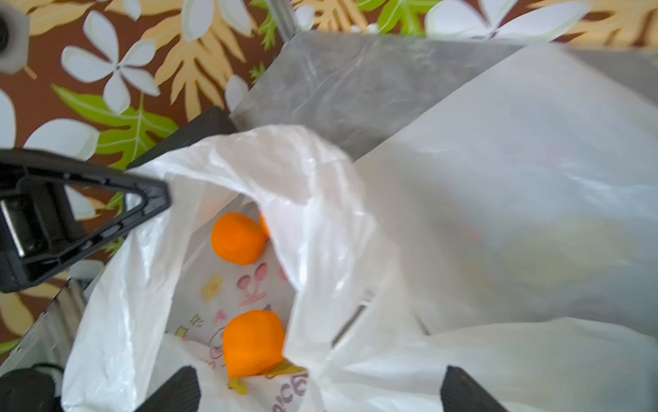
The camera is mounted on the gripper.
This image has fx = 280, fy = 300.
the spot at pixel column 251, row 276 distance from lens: 396 millimetres
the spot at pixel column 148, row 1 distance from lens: 514 millimetres
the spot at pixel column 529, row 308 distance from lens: 270 millimetres
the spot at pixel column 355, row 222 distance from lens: 188 millimetres
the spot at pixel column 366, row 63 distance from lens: 550 millimetres
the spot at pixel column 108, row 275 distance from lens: 190 millimetres
